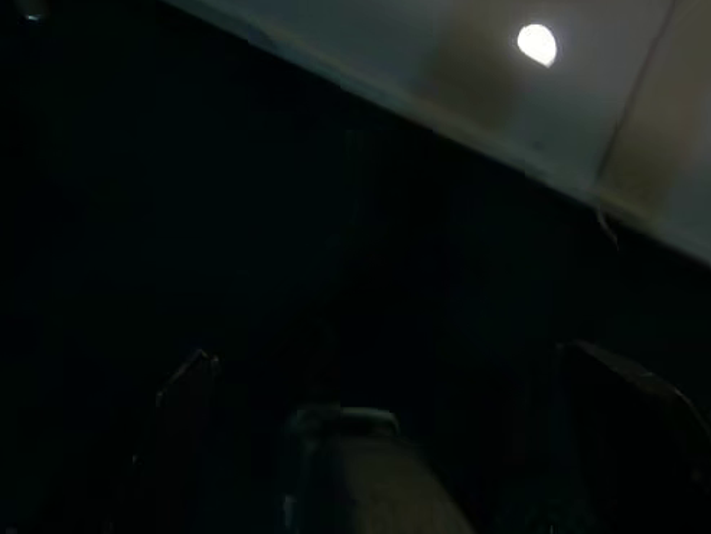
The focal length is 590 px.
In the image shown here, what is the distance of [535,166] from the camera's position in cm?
70.5

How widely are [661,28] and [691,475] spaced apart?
0.831 metres

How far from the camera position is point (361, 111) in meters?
0.662

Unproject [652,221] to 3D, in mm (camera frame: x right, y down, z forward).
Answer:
(374, -57, 745)

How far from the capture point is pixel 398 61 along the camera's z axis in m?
0.671

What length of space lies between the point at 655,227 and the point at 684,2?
28.9 cm

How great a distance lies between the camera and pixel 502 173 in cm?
69.5

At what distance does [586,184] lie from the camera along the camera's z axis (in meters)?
0.722

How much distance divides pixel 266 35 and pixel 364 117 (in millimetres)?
136

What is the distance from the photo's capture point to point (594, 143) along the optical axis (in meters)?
0.733

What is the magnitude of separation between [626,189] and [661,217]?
61 millimetres

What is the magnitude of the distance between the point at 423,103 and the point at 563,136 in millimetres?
183

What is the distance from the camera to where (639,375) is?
0.091 metres

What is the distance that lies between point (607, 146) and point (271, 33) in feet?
1.408

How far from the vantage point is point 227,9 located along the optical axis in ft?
2.064

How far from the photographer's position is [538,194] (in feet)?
2.316

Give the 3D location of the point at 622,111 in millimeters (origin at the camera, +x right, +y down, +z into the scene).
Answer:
(334, -194, 747)

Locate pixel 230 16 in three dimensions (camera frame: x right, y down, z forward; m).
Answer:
(-0.134, -0.266, 0.630)
